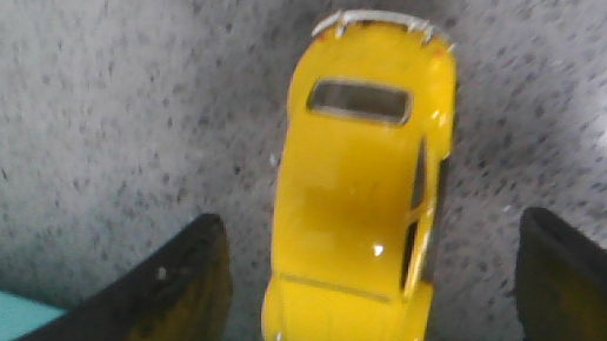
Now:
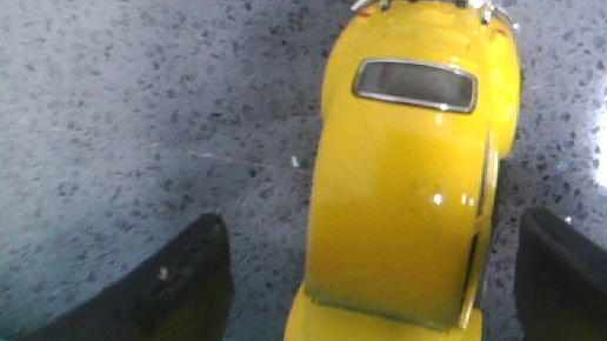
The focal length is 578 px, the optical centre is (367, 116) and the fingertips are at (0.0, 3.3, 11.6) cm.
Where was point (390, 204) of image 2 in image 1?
[338, 200]
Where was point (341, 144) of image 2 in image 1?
[299, 152]
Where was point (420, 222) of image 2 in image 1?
[364, 214]
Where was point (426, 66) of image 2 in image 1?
[368, 85]
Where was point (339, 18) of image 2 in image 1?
[306, 38]
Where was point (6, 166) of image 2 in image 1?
[28, 164]
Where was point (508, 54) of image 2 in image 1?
[443, 71]
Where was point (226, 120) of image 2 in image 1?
[213, 125]
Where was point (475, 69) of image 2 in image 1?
[410, 87]
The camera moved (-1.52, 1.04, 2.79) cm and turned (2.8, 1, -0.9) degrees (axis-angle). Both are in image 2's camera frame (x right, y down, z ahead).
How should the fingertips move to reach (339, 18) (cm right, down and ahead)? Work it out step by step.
Match in image 1: (306, 38)
Lens distortion: small
Corrected for the turn = (306, 38) rotated by (-2.8, -1, 0.9) degrees = (297, 65)
Parallax in y = 65 − 18 = 47 px
Pixels from centre = 65 − 116 = -51 px
Depth = (focal length × move down − pixels from centre × move ahead) / parallax = (578 × 1.04 − (-51) × 2.79) / 47 = (601.12 − (-142.29)) / 47 = 743.41 / 47 = 15.8 cm
Right of the camera = (x − centre x) × depth / focal length = (339 − 367) × 15.8 / 578 = -0.8 cm
Down from the camera = (y − centre y) × depth / focal length = (18 − 116) × 15.8 / 578 = -2.7 cm
From the fingertips = (right, down, depth) − fingertips = (-0.8, -2.7, 15.8) − (0.0, 3.3, 11.6) = (-0.8, -6.0, 4.2) cm
Between the fingers? no
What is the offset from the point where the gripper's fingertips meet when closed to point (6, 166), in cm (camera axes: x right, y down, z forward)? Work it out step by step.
Match in image 1: (28, 164)
Lens distortion: small
Corrected for the turn = (28, 164) rotated by (-2.8, -1, 0.9) degrees = (12, 188)
Parallax in y = 188 − 166 = 22 px
Pixels from centre = 188 − 116 = 72 px
Depth = (focal length × move down − pixels from centre × move ahead) / parallax = (578 × 1.04 − 72 × 2.79) / 22 = (601.12 − 200.88) / 22 = 400.24 / 22 = 18.2 cm
Right of the camera ≈ -11.2 cm
Down from the camera ≈ 1.6 cm
From the fingertips = (right, down, depth) − fingertips = (-11.2, 1.6, 18.2) − (0.0, 3.3, 11.6) = (-11.2, -1.7, 6.6) cm
Between the fingers? no
